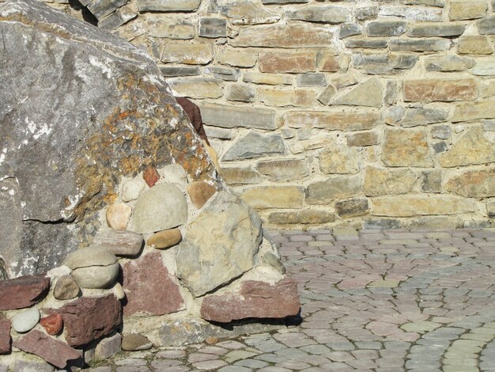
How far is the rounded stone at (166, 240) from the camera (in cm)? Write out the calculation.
Edges: (147, 244), (181, 234)
Actual size ≈ 16.5 cm
Size in the image = √((181 − 147)² + (244 − 234)²) = 35 px
Focal length ≈ 930 px
Distance from the camera = focal length × actual size ÷ size in the image = 930 × 16.5 ÷ 35 = 438.4 cm
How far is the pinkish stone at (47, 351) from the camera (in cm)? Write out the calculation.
Edges: (13, 343), (82, 355)
Actual size ≈ 28.9 cm
Size in the image = √((82 − 13)² + (355 − 343)²) = 70 px
Distance from the camera = focal length × actual size ÷ size in the image = 930 × 28.9 ÷ 70 = 384.0 cm
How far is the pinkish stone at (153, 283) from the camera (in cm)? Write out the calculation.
Edges: (153, 252), (153, 315)
Actual size ≈ 29.4 cm
Size in the image = 315 − 252 = 63 px
Distance from the camera = focal length × actual size ÷ size in the image = 930 × 29.4 ÷ 63 = 434.0 cm
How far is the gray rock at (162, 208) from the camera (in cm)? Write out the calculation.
Edges: (132, 212), (188, 212)
Actual size ≈ 25.8 cm
Size in the image = 188 − 132 = 56 px
Distance from the camera = focal length × actual size ÷ size in the image = 930 × 25.8 ÷ 56 = 428.5 cm
